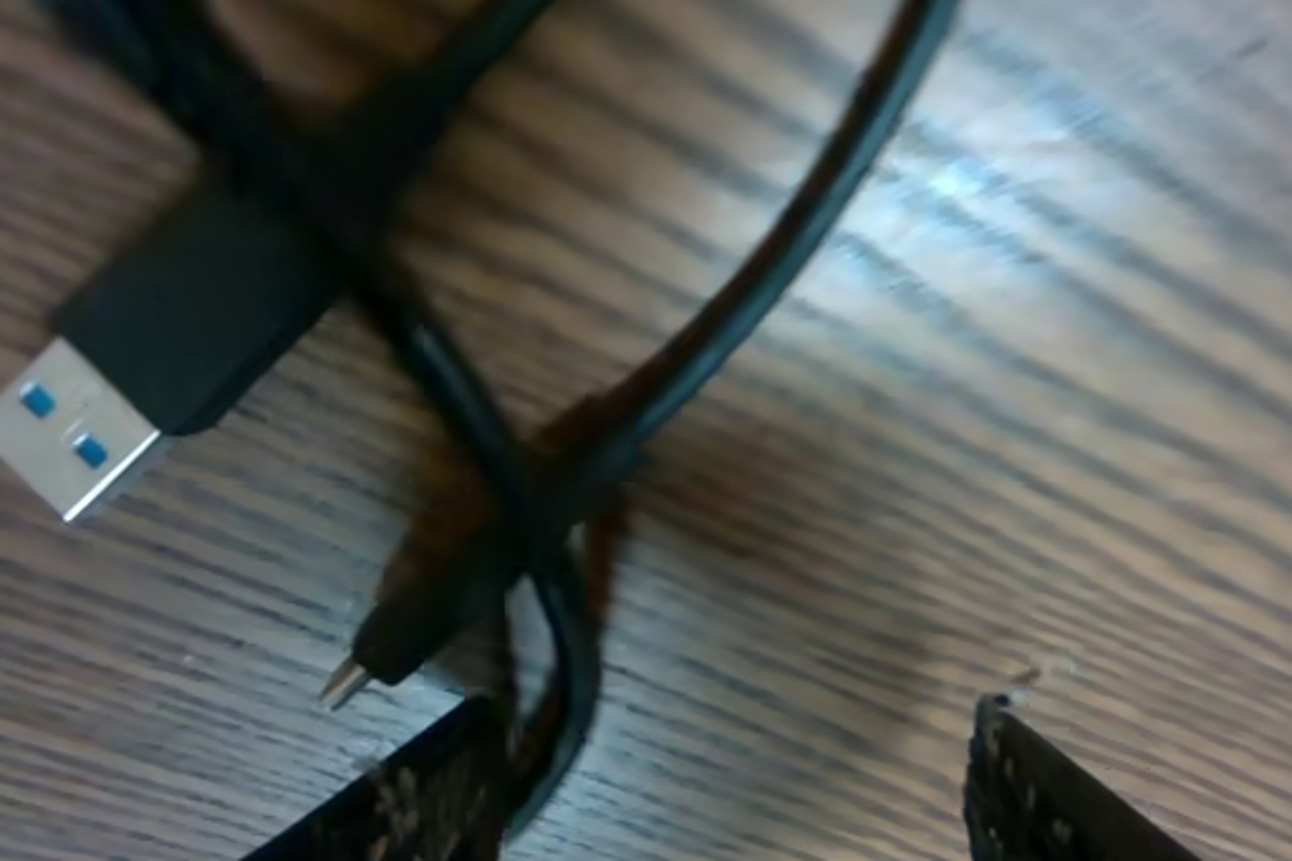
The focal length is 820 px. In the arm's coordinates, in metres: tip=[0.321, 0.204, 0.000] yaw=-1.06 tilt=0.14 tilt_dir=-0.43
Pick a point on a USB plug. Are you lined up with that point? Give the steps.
USB plug: at (59, 425)
Going straight down, the gripper lands at: (734, 698)
Gap right in the picture ≈ -0.061 m
Gap up in the picture ≈ 0.042 m
Picture right, in the arm's axes = (cos(yaw), sin(yaw)) = (cos(-1.06), sin(-1.06)) = (0.489, -0.872)
Picture up, in the arm's axes = (-sin(yaw), cos(yaw)) = (0.872, 0.489)
Move = gap right · picture right + gap up · picture up = -0.061 · (0.489, -0.872) + 0.042 · (0.872, 0.489) = (0.007, 0.074) m
Target = tip + move = (0.321, 0.204) + (0.007, 0.074) = (0.328, 0.278) m
Distance to move = √(0.007² + 0.074²) = 0.074 m
Lined up (within 0.02 m)? 0.074 ≥ 0.02, so no
